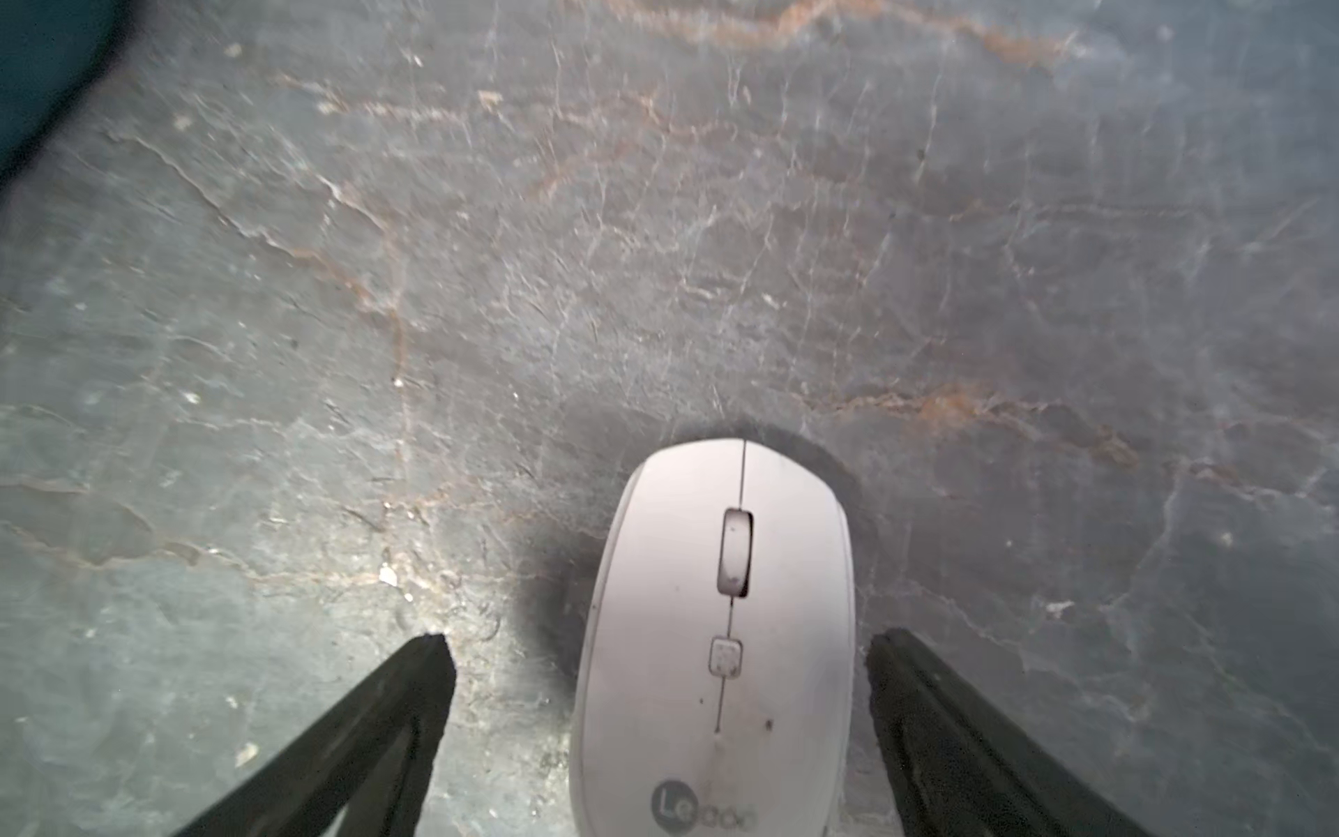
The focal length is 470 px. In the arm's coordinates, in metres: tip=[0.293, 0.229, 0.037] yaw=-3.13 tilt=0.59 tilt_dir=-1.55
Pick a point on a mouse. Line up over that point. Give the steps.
Mouse: pixel (718, 649)
Going straight down, the gripper lands at: (662, 672)
Gap right in the picture ≈ 0.011 m
Gap up in the picture ≈ 0.005 m
Picture right, in the arm's axes = (cos(yaw), sin(yaw)) = (cos(-3.13), sin(-3.13)) = (-1.000, -0.012)
Picture up, in the arm's axes = (-sin(yaw), cos(yaw)) = (0.012, -1.000)
Move = gap right · picture right + gap up · picture up = 0.011 · (-1.000, -0.012) + 0.005 · (0.012, -1.000) = (-0.011, -0.005) m
Goal = tip + move = (0.293, 0.229) + (-0.011, -0.005) = (0.282, 0.224) m
Distance to move = √((-0.011)² + (-0.005)²) = 0.012 m
Lined up before the move (within 0.02 m)? 0.012 < 0.02, so yes
